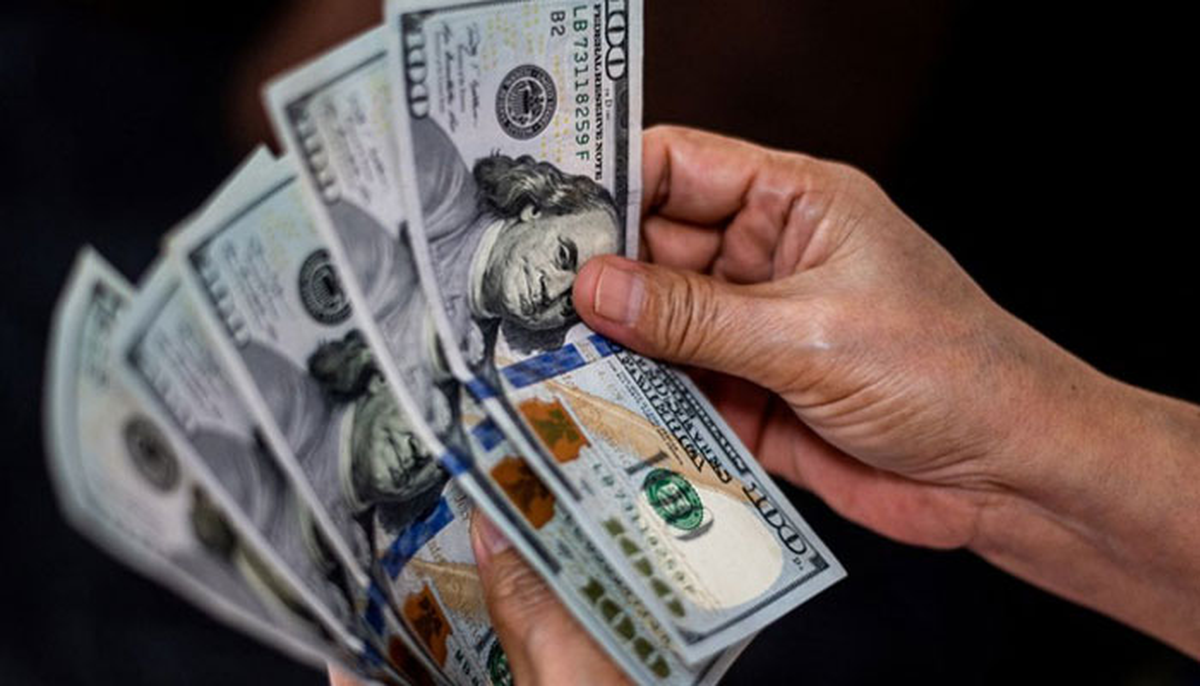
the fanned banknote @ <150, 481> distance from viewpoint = 45cm
